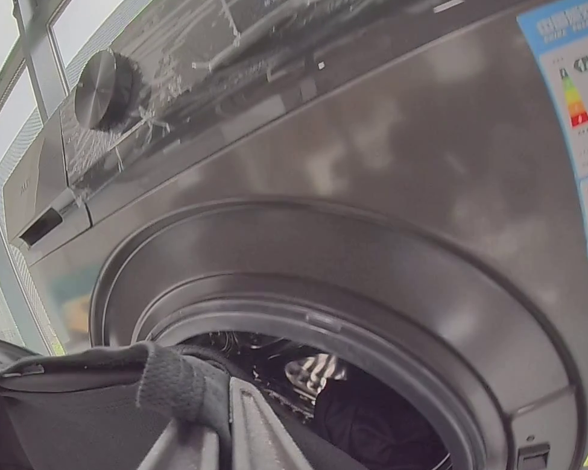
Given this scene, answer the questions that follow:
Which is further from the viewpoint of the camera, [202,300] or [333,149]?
[202,300]

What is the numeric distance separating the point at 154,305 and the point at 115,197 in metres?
0.10

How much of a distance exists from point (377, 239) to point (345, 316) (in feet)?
0.17

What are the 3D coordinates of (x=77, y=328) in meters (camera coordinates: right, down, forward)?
(-0.250, 0.117, 0.306)

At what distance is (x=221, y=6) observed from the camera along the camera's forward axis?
5.64 inches

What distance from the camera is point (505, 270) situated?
0.466ft

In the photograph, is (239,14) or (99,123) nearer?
(239,14)

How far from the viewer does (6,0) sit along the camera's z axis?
3.369 feet

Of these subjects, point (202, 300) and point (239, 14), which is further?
point (202, 300)

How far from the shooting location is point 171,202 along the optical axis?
195 millimetres

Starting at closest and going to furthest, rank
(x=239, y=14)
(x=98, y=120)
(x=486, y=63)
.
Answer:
(x=486, y=63) < (x=239, y=14) < (x=98, y=120)

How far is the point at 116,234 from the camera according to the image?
225 millimetres

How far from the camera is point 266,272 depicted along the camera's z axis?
0.639ft

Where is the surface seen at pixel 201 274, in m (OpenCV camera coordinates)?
(-0.065, 0.029, 0.215)

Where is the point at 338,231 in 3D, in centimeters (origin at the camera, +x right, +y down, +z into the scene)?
(2.3, -0.2, 16.7)

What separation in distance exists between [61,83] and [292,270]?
5.271 feet

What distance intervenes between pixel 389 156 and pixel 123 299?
246 millimetres

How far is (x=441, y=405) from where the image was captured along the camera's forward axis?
0.18 meters

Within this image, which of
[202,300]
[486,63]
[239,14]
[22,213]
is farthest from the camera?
[22,213]

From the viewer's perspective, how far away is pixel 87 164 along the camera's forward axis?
20.6 centimetres

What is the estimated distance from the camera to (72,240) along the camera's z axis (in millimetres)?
250

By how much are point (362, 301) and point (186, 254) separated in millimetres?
121
